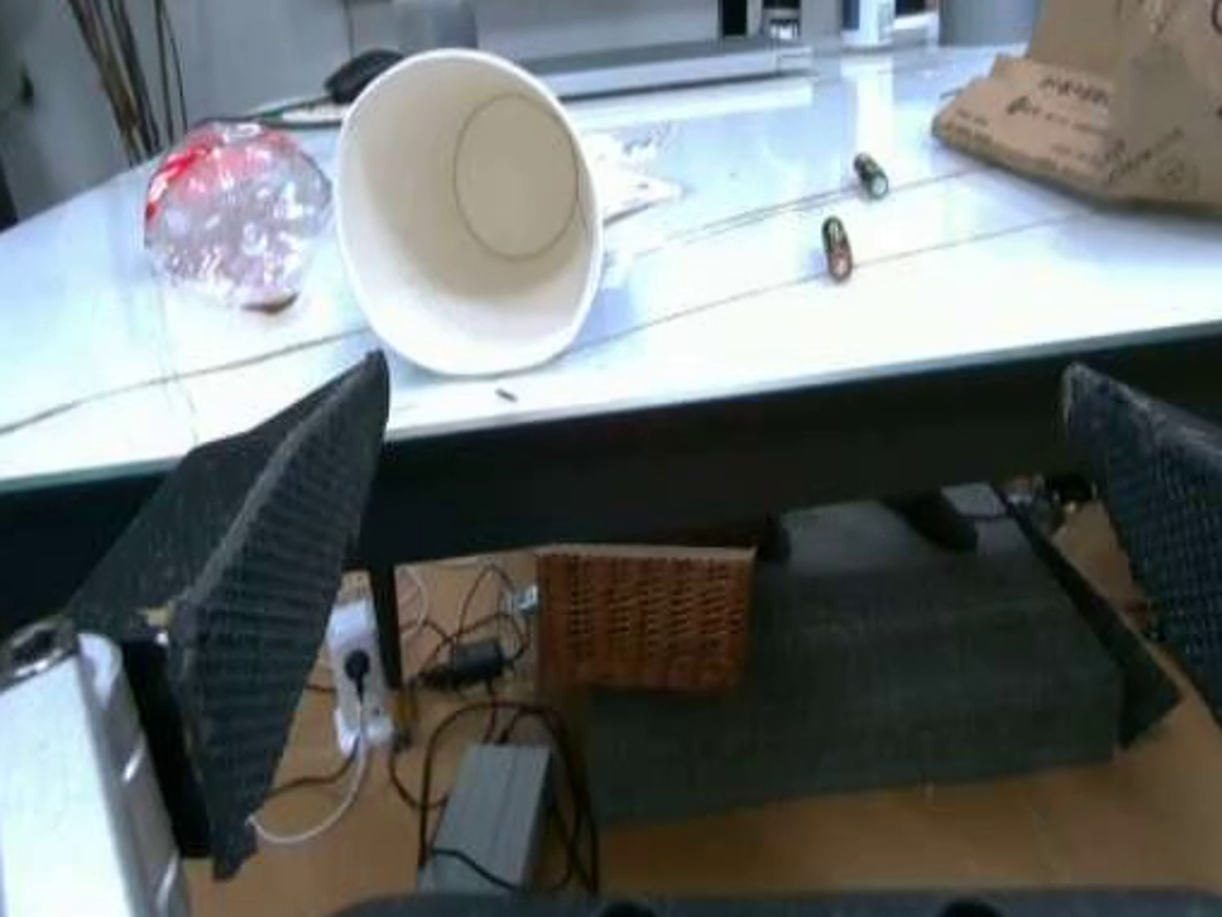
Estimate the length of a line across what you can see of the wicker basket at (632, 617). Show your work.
Actual span ≈ 29.1 cm
Opposite edges: (542, 615), (748, 620)
Span in pixels = √((748 - 542)² + (620 - 615)²) = 206 px
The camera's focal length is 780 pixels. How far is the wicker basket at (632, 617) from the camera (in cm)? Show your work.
Depth = focal length × actual span / span in pixels = 780 × 29.1 / 206 = 110.2 cm
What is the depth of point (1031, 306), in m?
0.28
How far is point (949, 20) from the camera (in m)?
0.84
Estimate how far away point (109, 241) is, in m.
0.47
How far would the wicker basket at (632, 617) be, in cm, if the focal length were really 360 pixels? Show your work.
Depth = focal length × actual span / span in pixels = 360 × 29.1 / 206 = 50.9 cm
